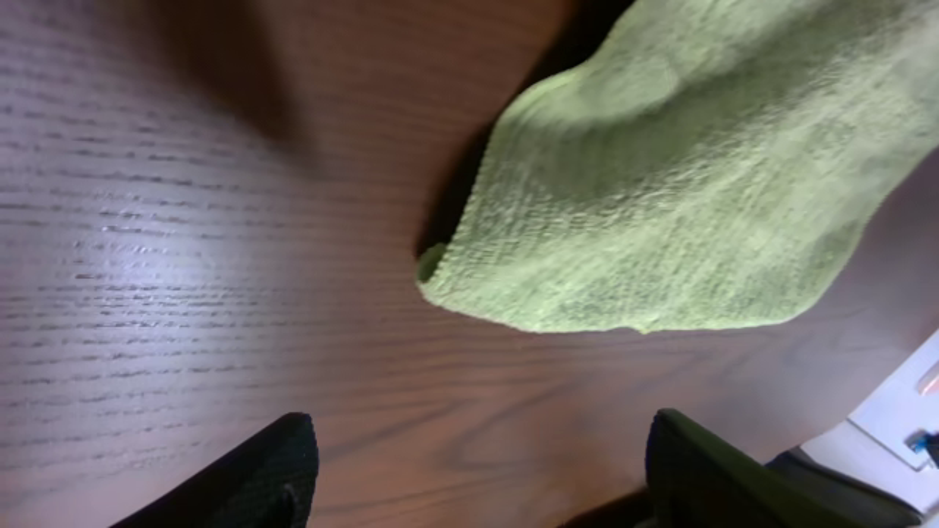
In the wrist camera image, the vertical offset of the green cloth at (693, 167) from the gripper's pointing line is 3.2 cm up.
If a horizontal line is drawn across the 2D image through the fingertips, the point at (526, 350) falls above it.
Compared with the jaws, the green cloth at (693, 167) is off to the right.
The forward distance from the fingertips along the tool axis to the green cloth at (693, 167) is 8.3 cm.
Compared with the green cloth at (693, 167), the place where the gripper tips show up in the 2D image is lower.
